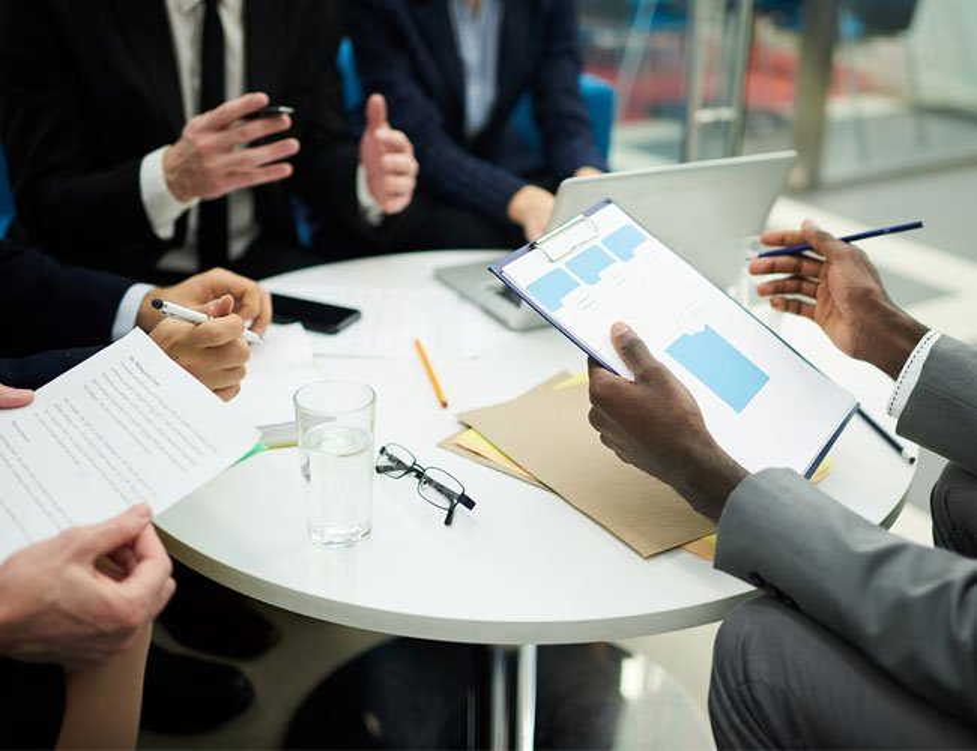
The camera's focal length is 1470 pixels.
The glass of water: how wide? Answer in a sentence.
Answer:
It measures about 5.4 cm.
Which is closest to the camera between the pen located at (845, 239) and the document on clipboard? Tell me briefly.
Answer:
Looks like the document on clipboard.
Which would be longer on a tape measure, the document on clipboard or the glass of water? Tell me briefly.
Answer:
The document on clipboard, in real size.
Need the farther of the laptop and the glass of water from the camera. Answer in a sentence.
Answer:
The more distant is the laptop.
